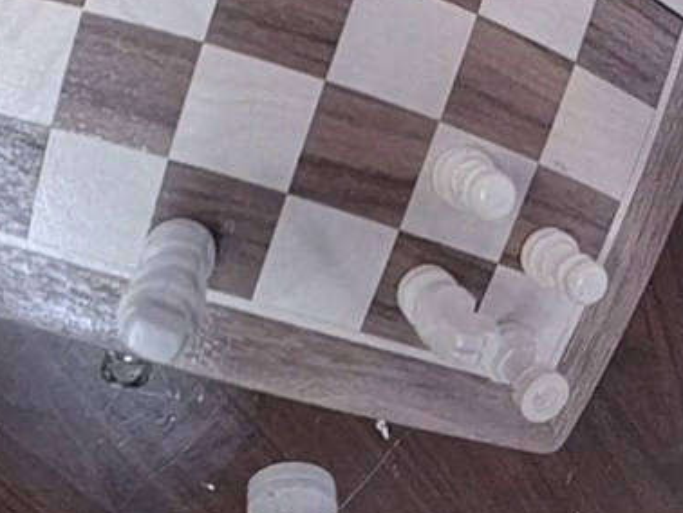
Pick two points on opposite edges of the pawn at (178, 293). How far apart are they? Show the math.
Real span ≈ 1.5 cm
Edge pixels: (134, 276), (204, 304)
Span in the image = √((204 - 134)² + (304 - 276)²) = 75 px
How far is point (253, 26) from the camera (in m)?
0.135
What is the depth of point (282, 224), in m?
0.154
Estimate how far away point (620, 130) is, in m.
0.150
